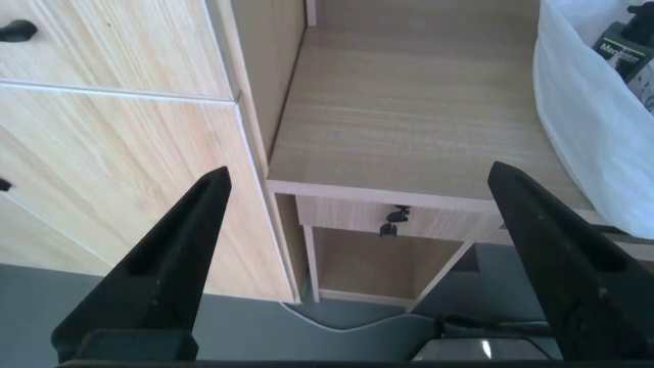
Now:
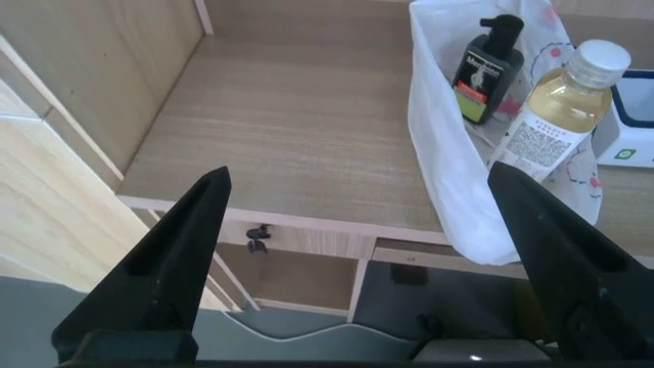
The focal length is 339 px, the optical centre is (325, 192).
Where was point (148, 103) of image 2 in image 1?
[281, 91]
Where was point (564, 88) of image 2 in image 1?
out of view
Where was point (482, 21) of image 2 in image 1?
[630, 8]
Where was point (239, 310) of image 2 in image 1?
[299, 301]
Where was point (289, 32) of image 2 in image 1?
[388, 23]
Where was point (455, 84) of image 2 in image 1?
hidden
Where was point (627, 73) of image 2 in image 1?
out of view
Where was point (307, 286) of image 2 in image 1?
[370, 277]
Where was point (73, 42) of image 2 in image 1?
[257, 28]
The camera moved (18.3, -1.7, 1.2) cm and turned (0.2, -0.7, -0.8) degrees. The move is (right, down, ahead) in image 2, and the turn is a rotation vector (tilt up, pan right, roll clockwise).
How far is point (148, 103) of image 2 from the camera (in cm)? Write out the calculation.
In image 1: (281, 91)
Lens distortion: small
Without the rotation = (281, 91) rotated by (-0.2, 0.7, 0.8) degrees = (287, 92)
Disparity in x = 287 - 148 = 139 px
Pixels from centre = 287 - 325 = -38 px
Depth = (focal length * move right - pixels from centre * move ahead) / disparity = (339 * 18.3 - (-38) * 1.2) / 139 = (6203.7 - (-45.6)) / 139 = 6249.3 / 139 = 45.0 cm
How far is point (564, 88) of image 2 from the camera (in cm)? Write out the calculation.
In image 1: out of view, so can't triangulate
Depth ~ 28.7 cm
